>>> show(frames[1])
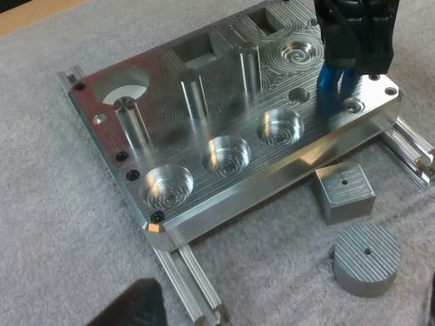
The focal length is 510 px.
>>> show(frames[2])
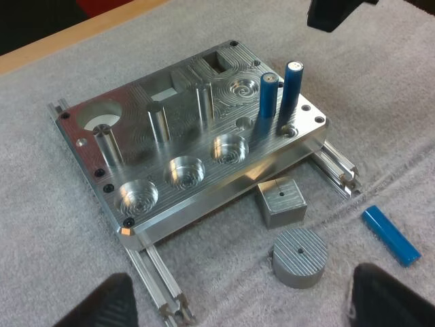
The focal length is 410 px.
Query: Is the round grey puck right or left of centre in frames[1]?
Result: Right.
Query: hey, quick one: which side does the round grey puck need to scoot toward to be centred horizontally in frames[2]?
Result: Left.
